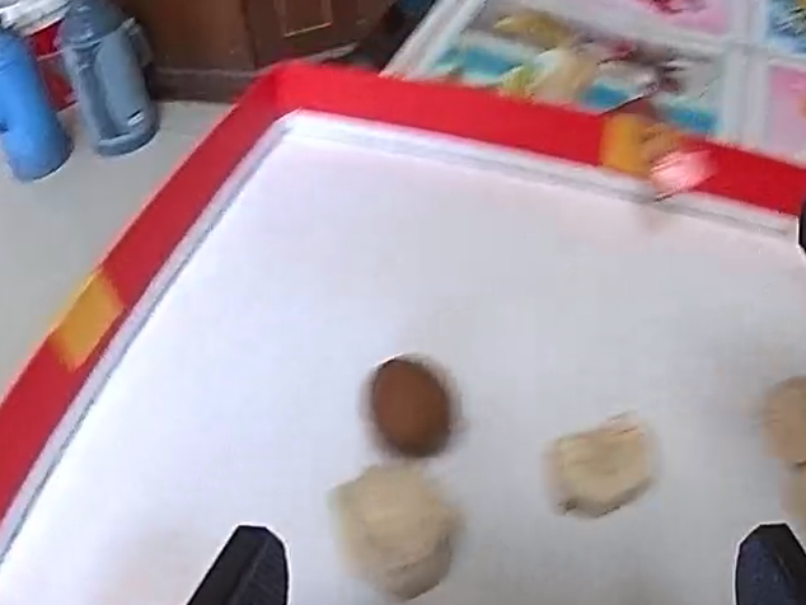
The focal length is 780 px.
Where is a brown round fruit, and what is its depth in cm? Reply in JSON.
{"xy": [406, 393], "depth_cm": 18.6}
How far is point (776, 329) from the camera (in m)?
0.23
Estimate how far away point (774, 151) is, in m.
0.31
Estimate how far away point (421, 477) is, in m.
0.18
